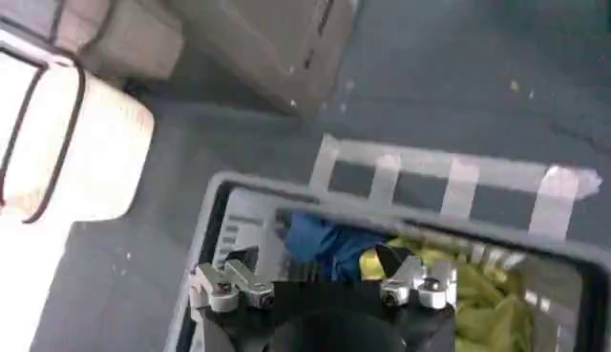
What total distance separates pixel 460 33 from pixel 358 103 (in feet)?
0.756

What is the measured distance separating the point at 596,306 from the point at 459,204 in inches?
11.23

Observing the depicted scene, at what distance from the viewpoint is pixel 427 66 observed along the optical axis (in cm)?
61.8

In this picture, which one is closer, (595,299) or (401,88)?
(595,299)

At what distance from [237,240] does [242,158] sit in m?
0.331

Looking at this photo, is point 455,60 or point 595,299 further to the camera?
point 455,60

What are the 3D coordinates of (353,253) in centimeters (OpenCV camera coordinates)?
(7.4, 11.4, 49.4)

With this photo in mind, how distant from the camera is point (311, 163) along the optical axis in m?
0.699

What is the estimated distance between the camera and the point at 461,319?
399mm

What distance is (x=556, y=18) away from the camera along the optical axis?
20.64 inches

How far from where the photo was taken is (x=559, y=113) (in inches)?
19.27

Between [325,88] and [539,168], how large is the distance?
0.436m

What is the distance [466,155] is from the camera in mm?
542

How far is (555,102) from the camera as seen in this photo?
0.496 metres

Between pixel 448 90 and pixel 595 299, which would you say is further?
pixel 448 90

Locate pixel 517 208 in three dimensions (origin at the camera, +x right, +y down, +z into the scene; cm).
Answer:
(32.6, 4.3, 48.3)

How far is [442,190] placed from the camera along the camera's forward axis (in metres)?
0.547
